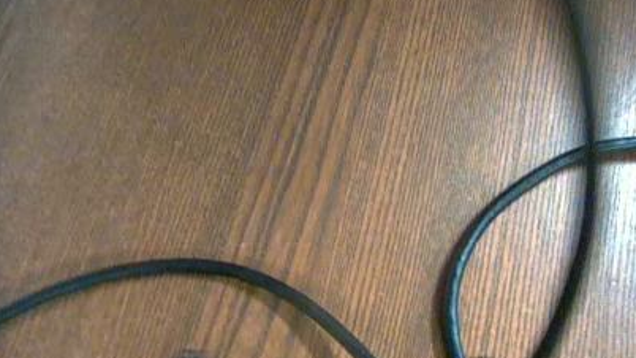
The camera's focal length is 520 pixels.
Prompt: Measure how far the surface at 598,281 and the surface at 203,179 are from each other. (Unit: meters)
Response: 0.164 m

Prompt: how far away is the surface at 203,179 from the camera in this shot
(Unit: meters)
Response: 0.222 m

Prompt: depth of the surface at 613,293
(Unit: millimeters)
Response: 185 mm

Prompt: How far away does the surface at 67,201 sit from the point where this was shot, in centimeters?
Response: 22.7 cm

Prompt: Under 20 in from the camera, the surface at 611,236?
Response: Yes

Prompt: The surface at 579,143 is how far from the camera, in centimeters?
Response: 20.6 cm

